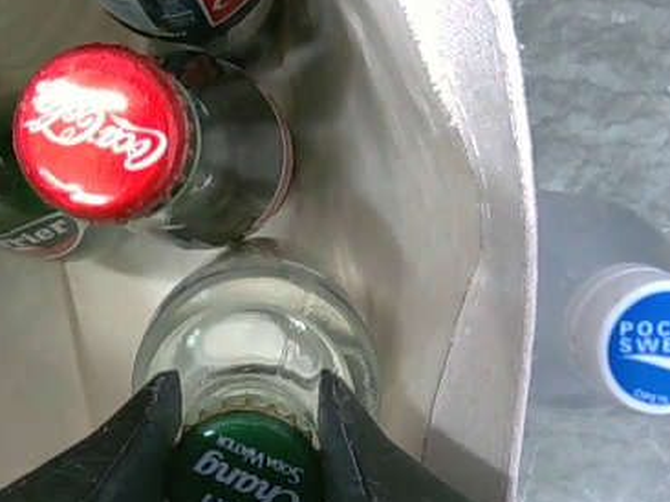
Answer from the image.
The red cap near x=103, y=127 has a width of 2.7cm.
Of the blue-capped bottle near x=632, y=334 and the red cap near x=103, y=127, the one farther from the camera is the blue-capped bottle.
